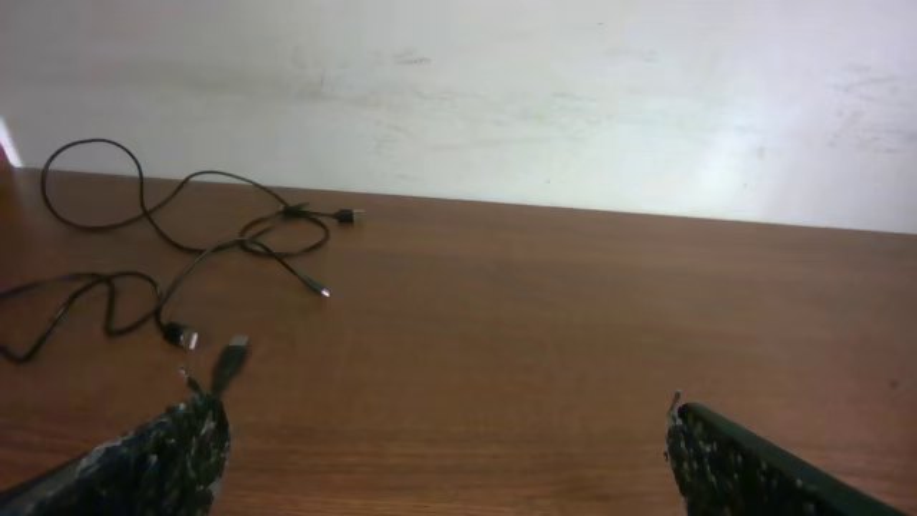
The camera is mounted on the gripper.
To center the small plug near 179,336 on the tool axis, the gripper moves 21 centimetres to the left and 13 centimetres down.
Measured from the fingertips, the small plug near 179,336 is 33 centimetres away.
